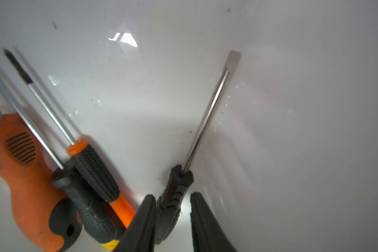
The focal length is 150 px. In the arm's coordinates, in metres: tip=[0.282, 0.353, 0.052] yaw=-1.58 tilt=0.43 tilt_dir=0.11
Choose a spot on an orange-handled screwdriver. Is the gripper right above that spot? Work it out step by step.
Orange-handled screwdriver: at (22, 167)
Going straight down, the gripper lands at: (174, 195)
Offset right in the picture ≈ -0.088 m
Offset up in the picture ≈ 0.023 m
Picture right, in the arm's axes = (cos(yaw), sin(yaw)) = (cos(-1.58), sin(-1.58)) = (-0.009, -1.000)
Picture up, in the arm's axes = (-sin(yaw), cos(yaw)) = (1.000, -0.009)
Move = offset right × picture right + offset up × picture up = -0.088 × (-0.009, -1.000) + 0.023 × (1.000, -0.009) = (0.024, 0.088) m
Target = tip + move = (0.282, 0.353) + (0.024, 0.088) = (0.306, 0.441) m
Length of the move = √(0.024² + 0.088²) = 0.091 m
Lined up (within 0.02 m)? 0.091 ≥ 0.02, so no
